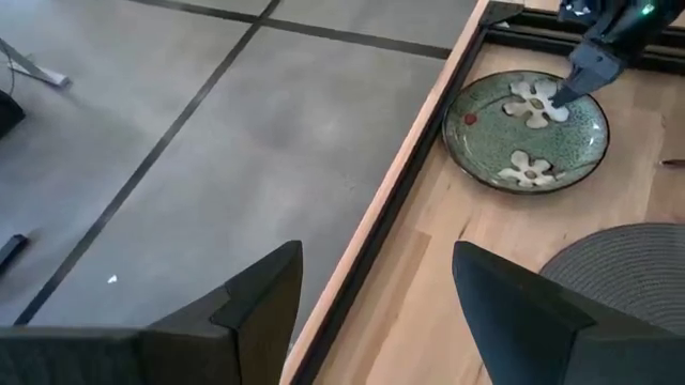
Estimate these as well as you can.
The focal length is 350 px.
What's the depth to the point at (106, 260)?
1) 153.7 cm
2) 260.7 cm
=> 1
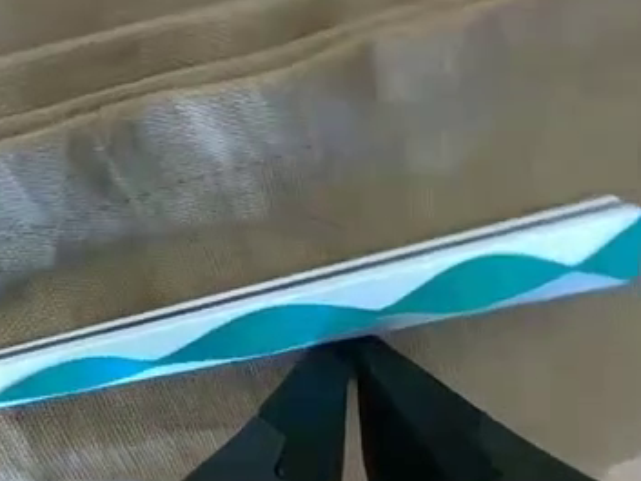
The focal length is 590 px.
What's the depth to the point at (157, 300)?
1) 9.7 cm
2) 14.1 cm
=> 1
